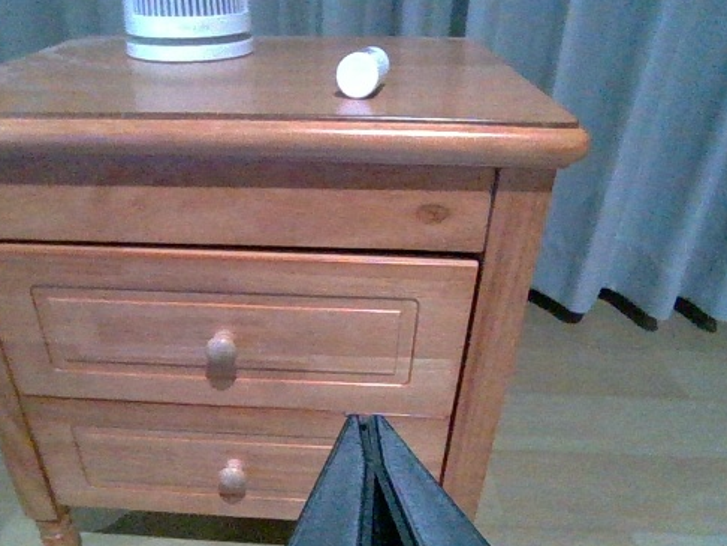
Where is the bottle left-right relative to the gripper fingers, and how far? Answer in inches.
1 inch to the right
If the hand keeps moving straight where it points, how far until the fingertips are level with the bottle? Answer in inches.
14 inches
